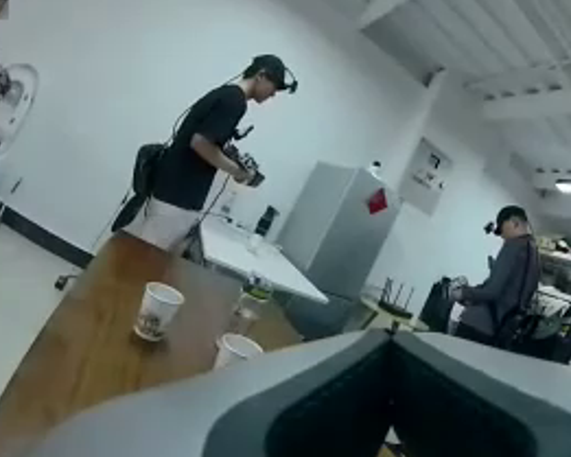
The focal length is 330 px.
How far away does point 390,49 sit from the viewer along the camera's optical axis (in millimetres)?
2556

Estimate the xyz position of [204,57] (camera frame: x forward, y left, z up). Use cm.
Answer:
(219.7, 62.5, 116.9)

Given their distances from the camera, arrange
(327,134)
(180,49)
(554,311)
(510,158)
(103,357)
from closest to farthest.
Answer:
(103,357)
(554,311)
(180,49)
(327,134)
(510,158)

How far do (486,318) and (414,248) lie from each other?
125.9 centimetres

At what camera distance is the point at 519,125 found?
272.8 cm

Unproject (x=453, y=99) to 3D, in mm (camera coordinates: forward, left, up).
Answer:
(2602, -1525, 1185)

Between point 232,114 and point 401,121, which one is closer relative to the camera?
point 232,114

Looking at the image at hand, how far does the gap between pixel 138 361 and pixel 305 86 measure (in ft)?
7.610

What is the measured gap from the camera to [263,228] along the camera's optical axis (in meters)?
2.558

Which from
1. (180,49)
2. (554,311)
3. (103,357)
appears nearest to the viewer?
(103,357)

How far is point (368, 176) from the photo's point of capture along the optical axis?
2.076m

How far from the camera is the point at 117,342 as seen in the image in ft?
1.902

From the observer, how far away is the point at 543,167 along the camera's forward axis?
3196 millimetres

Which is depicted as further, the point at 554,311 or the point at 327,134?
the point at 327,134

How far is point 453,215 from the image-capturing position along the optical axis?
284.3 cm

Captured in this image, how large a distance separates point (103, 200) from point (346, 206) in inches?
63.34

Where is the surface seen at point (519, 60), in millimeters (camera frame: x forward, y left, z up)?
(1890, -1774, 1291)

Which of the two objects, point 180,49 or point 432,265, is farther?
point 432,265

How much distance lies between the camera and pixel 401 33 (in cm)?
250.9

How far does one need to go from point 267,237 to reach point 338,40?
1.693 m

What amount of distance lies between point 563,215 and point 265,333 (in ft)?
13.493

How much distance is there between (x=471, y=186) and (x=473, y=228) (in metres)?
0.446

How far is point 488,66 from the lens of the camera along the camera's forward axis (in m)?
2.207
